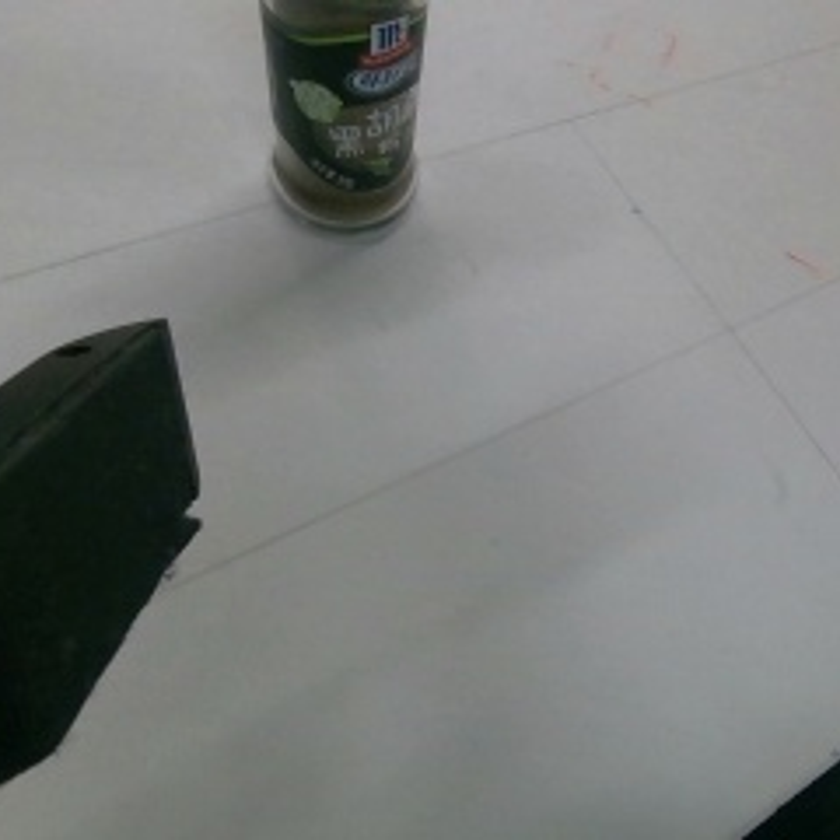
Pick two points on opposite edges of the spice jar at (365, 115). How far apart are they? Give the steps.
True size: about 3.5 cm
Edge pixels: (274, 115), (418, 115)
Apparent size = 418 - 274 = 144 px
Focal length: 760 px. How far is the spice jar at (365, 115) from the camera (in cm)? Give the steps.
Distance from the camera = focal length * true size / apparent size = 760 * 3.5 / 144 = 18.5 cm
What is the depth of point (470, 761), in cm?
16.1
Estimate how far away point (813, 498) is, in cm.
20.8
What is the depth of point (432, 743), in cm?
16.1
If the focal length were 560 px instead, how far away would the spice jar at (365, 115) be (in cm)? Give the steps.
Distance from the camera = focal length * true size / apparent size = 560 * 3.5 / 144 = 13.6 cm
